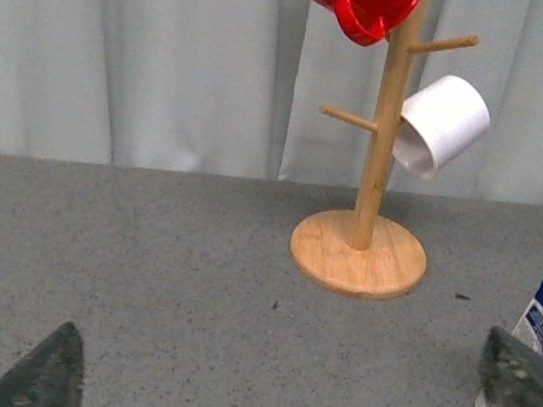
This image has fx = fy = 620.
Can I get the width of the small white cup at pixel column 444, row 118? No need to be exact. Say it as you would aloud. six centimetres
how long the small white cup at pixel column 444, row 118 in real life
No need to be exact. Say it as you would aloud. nine centimetres
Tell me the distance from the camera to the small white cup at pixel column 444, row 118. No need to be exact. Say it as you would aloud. fifty-one centimetres
